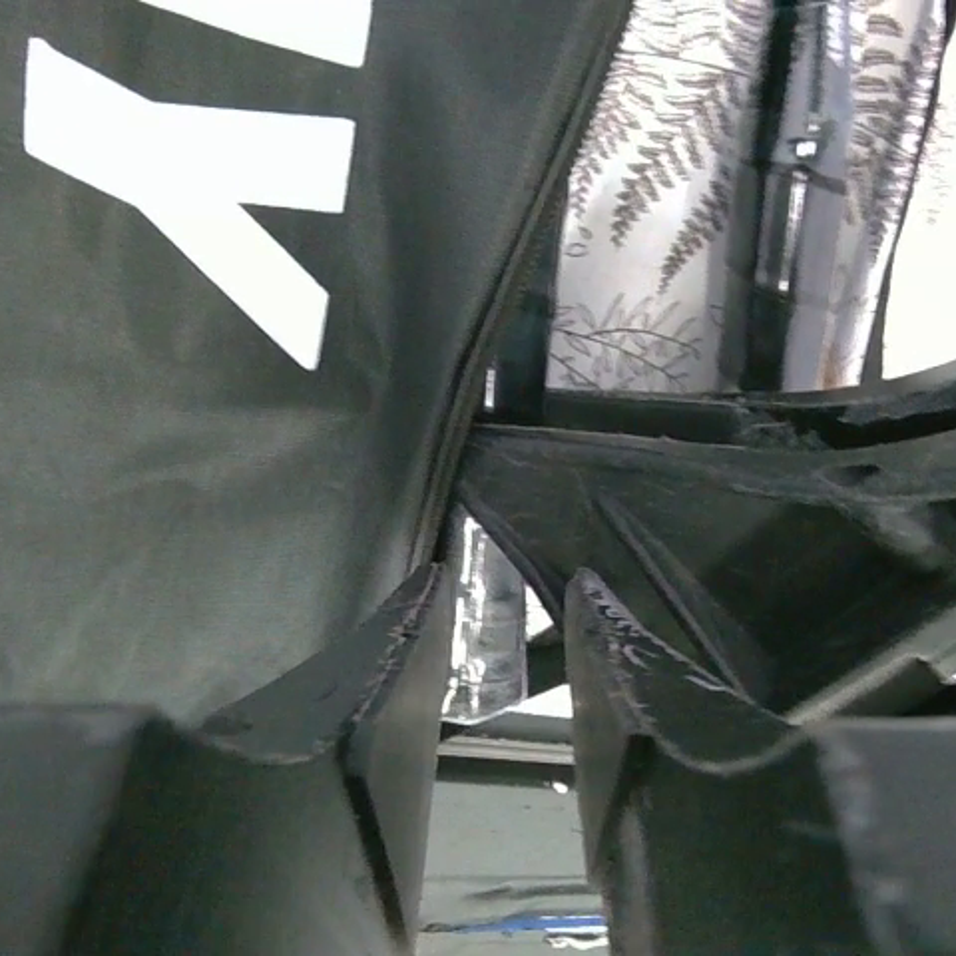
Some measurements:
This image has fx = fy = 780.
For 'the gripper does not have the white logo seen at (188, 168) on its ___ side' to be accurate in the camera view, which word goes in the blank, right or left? Right
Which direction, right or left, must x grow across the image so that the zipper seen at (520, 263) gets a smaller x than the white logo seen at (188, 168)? Left
